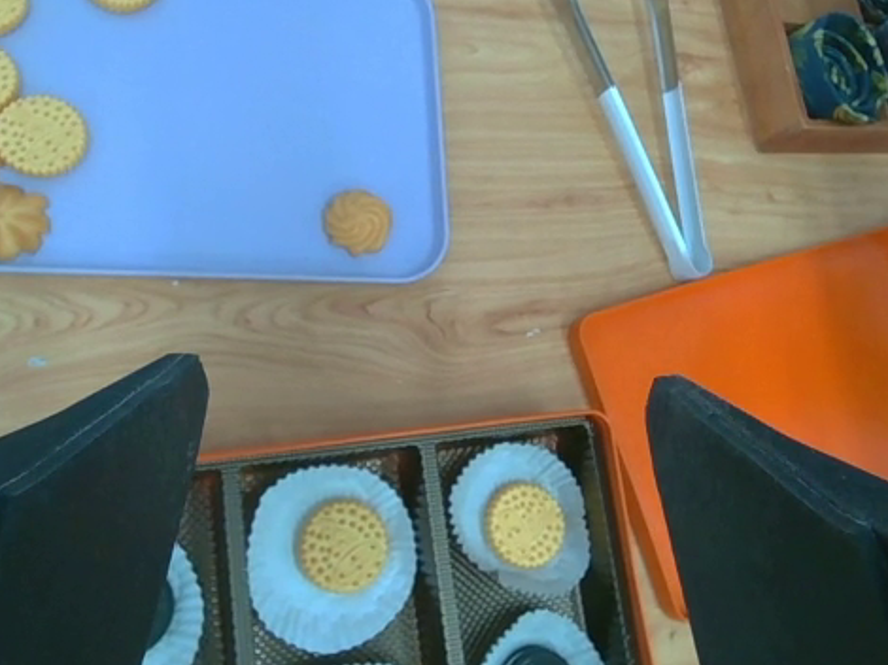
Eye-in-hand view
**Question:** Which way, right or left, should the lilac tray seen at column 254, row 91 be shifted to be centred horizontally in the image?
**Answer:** Right

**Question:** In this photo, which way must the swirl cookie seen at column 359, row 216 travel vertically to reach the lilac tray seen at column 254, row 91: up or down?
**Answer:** Up

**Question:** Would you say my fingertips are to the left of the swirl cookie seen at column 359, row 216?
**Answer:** No

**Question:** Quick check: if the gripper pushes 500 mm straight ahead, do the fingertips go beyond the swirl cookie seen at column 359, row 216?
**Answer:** Yes

